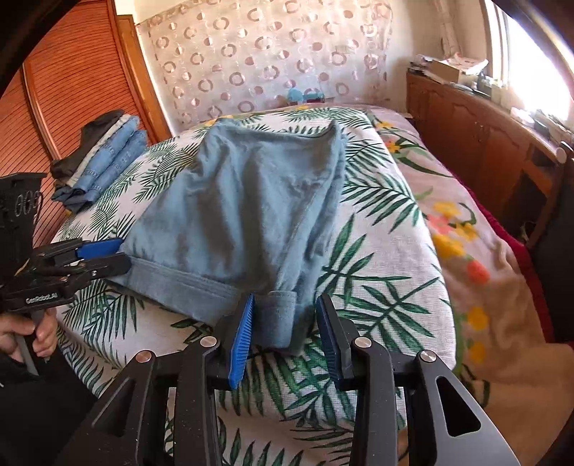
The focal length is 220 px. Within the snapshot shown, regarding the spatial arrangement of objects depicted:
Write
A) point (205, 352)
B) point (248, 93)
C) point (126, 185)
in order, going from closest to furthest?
point (205, 352)
point (126, 185)
point (248, 93)

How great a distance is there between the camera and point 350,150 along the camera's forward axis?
0.25 meters

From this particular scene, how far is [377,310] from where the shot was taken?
123 millimetres

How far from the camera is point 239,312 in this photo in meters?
0.10

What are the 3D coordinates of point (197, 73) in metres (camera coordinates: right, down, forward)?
(-0.848, -1.628, 1.522)

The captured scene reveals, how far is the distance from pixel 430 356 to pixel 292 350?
0.243 ft

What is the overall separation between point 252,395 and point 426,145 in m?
1.99

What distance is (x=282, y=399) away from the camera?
9.9cm

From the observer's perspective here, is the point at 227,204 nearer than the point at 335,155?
Yes

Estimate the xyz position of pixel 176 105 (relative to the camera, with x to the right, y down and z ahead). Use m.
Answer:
(-1.138, -1.448, 1.765)

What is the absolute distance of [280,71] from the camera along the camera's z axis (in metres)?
1.54

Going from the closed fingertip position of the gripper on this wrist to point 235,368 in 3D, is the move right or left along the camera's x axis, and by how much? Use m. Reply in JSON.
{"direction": "left", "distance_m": 0.019}

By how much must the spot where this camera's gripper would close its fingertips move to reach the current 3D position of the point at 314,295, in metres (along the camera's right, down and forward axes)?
(0.016, -0.006, 0.004)

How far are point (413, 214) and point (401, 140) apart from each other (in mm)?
834

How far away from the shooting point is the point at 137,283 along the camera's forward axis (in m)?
0.15

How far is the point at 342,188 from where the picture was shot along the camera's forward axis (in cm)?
19.7

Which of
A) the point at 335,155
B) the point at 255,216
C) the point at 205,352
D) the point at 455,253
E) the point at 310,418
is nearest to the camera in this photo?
the point at 205,352

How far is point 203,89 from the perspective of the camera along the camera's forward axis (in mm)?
1663

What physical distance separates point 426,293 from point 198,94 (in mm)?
2383

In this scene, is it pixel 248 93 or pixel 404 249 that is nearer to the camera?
pixel 404 249

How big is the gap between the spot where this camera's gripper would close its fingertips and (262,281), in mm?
23

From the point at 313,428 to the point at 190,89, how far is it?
2.45 metres

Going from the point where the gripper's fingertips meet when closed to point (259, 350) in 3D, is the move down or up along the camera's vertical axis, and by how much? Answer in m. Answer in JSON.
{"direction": "down", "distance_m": 0.025}

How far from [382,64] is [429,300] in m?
2.15

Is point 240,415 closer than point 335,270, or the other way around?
point 240,415

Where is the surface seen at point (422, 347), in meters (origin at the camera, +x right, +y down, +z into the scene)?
(0.077, 0.059, 0.101)

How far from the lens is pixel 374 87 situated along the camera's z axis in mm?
1514
